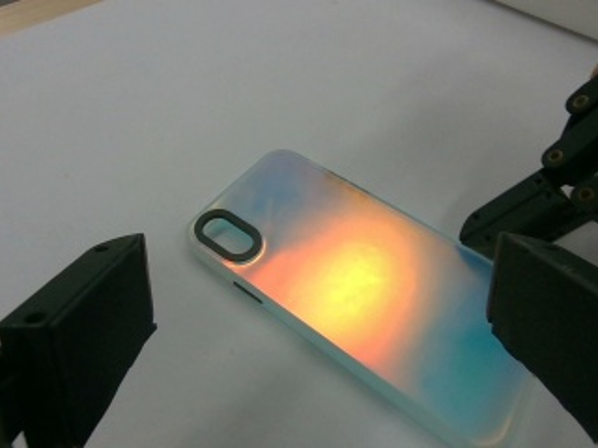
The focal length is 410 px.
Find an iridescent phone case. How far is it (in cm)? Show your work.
Pixel: (357, 275)
Endpoints: (236, 182), (522, 392)
Apparent span = √((522 − 236)² + (392 − 182)²) = 355 px
Real span ≈ 15.4 cm
Depth = focal length × real span ÷ apparent span = 410 × 15.4 ÷ 355 = 17.8 cm
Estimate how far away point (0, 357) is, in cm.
6.2
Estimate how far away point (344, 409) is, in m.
0.15
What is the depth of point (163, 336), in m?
0.16
